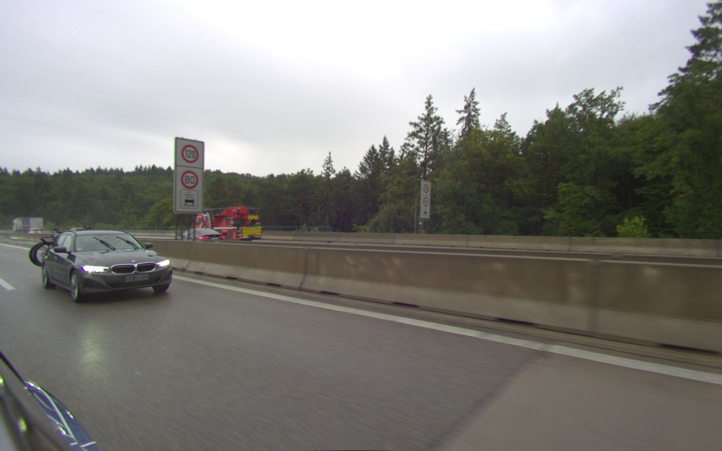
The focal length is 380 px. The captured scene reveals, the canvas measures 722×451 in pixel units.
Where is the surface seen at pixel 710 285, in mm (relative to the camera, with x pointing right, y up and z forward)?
(4193, -700, 4426)

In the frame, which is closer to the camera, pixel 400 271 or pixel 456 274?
pixel 456 274

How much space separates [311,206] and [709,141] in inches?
2141

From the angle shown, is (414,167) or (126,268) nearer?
(126,268)

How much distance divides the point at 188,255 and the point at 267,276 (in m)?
4.76

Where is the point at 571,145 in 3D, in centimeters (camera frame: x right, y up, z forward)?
(2791, 986, 4846)

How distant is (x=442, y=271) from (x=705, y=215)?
42166 mm

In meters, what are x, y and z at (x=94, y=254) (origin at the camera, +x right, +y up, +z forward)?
(-6.65, -0.76, 9.58)

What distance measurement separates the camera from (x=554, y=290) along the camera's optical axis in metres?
5.53

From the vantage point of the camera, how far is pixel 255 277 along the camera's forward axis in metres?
10.2

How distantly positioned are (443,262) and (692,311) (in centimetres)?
330

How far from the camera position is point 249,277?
10398mm

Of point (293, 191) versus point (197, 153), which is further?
point (293, 191)

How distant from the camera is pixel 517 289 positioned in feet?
19.3

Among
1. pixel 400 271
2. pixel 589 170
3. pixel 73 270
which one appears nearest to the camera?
pixel 400 271

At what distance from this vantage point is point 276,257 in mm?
9828

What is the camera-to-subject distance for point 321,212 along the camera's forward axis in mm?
72915

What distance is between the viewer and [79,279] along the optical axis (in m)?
9.39

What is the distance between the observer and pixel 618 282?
4998 millimetres

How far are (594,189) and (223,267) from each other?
5024 centimetres

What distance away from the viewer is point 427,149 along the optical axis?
58.8 m

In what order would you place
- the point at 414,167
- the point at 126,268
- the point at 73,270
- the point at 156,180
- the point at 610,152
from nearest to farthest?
1. the point at 73,270
2. the point at 126,268
3. the point at 156,180
4. the point at 610,152
5. the point at 414,167

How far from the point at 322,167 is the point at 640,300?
216 feet
